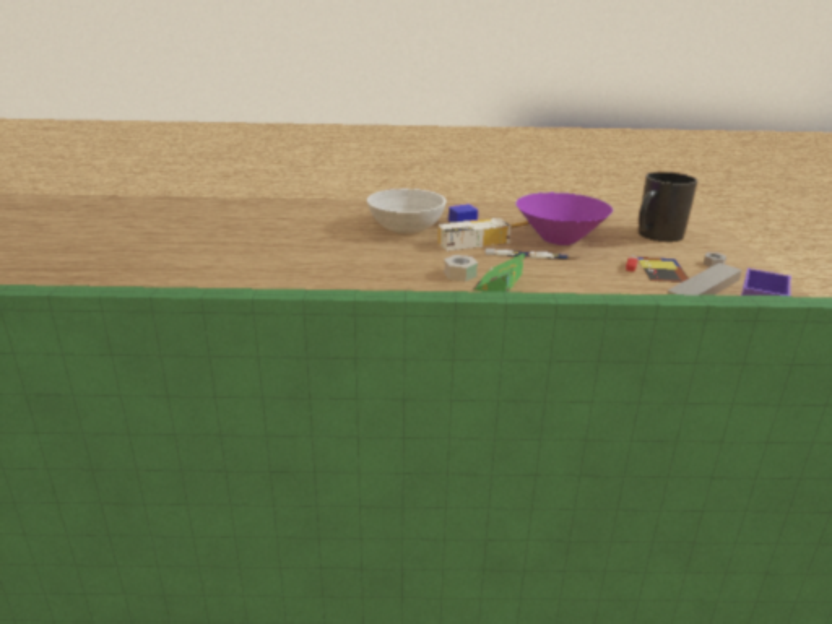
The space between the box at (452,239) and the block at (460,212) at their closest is 0.056m.
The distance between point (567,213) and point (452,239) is 0.212m.
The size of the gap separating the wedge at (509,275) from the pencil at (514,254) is 0.045m.
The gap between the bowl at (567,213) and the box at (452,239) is 0.024m.
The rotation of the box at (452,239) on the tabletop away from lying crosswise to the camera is 21°.
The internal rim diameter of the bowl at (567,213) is 0.141m.
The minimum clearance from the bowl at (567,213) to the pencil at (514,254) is 0.037m.
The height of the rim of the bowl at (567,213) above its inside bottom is 0.049m.
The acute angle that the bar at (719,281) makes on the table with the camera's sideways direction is 42°.
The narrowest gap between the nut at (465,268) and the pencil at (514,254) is 0.060m.
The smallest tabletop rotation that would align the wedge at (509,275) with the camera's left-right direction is 66°.
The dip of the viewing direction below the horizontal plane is 27°.
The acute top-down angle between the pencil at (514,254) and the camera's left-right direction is 7°.
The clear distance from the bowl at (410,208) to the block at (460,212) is 0.019m.
